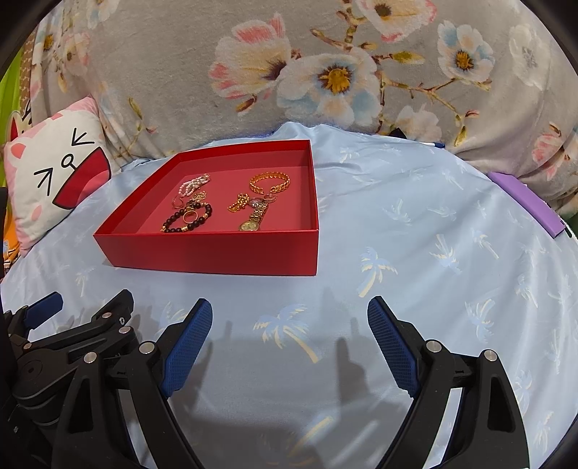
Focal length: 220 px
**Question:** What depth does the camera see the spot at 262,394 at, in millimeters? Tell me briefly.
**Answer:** The depth of the spot at 262,394 is 115 millimeters.

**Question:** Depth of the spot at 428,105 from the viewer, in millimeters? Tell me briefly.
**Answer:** The distance from the camera to the spot at 428,105 is 359 millimeters.

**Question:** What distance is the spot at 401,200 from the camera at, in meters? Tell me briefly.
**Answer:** The camera sees the spot at 401,200 at a depth of 0.276 meters.

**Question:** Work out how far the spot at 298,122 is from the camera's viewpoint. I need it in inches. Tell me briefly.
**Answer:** From where the picture was taken, the spot at 298,122 is about 17.7 inches away.

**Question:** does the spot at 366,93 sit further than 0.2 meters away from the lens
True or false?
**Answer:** true

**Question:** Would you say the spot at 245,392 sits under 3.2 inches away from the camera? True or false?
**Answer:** false

